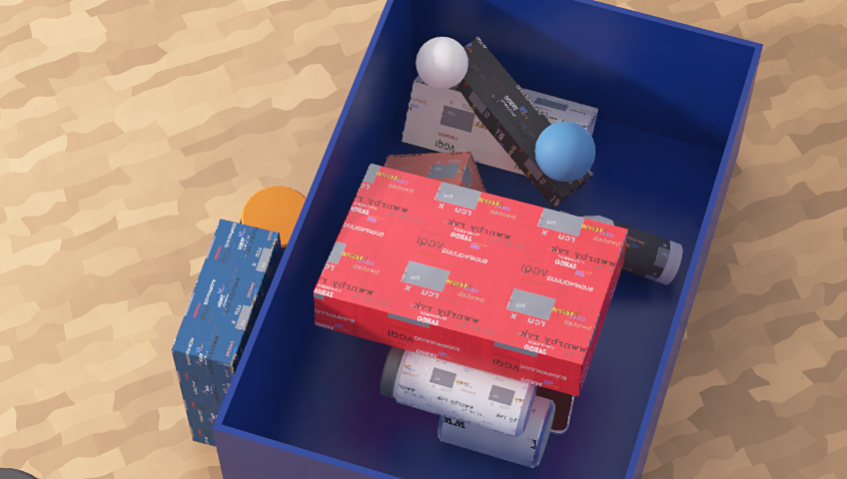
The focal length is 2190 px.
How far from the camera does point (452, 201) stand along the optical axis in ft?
7.46

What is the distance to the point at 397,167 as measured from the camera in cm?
242.2

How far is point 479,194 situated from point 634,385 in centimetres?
28.5

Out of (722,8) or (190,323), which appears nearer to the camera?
(190,323)

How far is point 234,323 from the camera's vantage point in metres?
2.17

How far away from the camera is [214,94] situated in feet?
8.42

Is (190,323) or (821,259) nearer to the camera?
(190,323)

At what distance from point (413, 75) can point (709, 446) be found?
1.877 ft

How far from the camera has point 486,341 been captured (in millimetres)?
2170

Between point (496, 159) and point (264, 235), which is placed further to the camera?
point (496, 159)

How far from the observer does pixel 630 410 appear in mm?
2362

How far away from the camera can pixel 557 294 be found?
2200 millimetres

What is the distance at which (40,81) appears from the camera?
2578 mm

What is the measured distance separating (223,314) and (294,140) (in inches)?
16.11

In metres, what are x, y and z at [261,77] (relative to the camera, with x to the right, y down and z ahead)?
(-0.191, -0.191, 2.579)

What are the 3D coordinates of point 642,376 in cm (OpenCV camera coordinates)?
(23.8, 14.9, 238.2)

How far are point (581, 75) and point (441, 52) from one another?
198 millimetres
